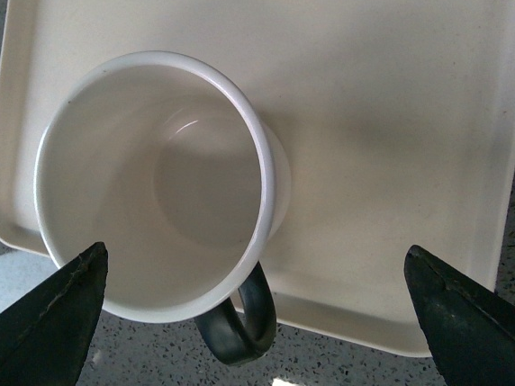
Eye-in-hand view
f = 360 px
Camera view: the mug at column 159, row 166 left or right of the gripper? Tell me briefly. To line up with the mug at column 159, row 166, the gripper must shift left.
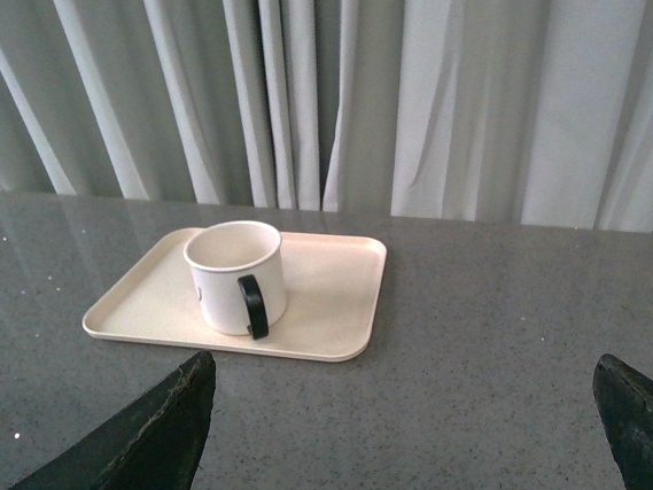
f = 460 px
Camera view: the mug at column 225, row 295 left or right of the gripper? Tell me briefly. To line up with the mug at column 225, row 295, the gripper must shift left.
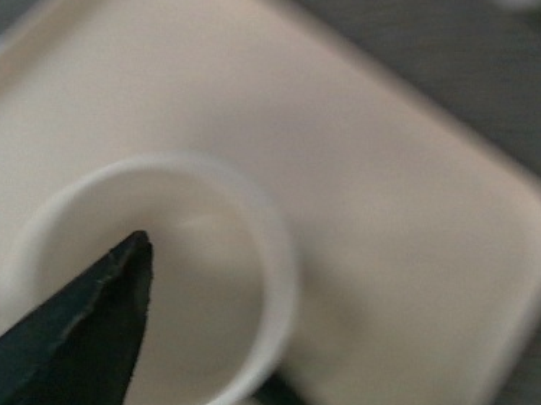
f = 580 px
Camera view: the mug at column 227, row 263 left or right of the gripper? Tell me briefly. To line up with the mug at column 227, row 263, the gripper must shift left.
